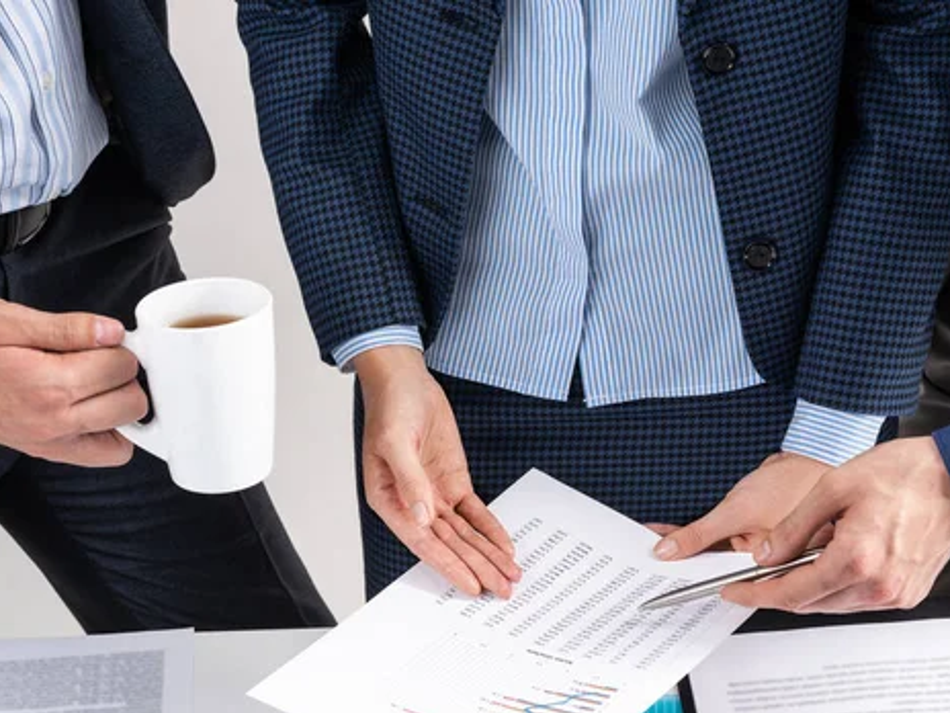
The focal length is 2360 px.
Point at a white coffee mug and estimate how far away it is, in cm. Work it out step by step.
Location: (209, 384)
Edges: (201, 279), (216, 492)
Span in the image = sqrt((216 - 201)**2 + (492 - 279)**2) = 214 px
Real span ~ 10.9 cm
Distance = focal length * real span / span in the image = 2360 * 10.9 / 214 = 120.2 cm
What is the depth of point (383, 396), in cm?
141.4
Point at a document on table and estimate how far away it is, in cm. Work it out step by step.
Location: (514, 652)
Edges: (256, 697), (748, 562)
Span in the image = sqrt((748 - 256)**2 + (697 - 562)**2) = 510 px
Real span ~ 27.0 cm
Distance = focal length * real span / span in the image = 2360 * 27.0 / 510 = 124.9 cm
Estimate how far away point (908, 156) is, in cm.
137.4
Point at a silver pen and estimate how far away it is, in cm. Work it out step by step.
Location: (727, 580)
Edges: (639, 609), (824, 550)
Span in the image = sqrt((824 - 639)**2 + (609 - 550)**2) = 194 px
Real span ~ 10.5 cm
Distance = focal length * real span / span in the image = 2360 * 10.5 / 194 = 127.7 cm
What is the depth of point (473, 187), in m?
1.45
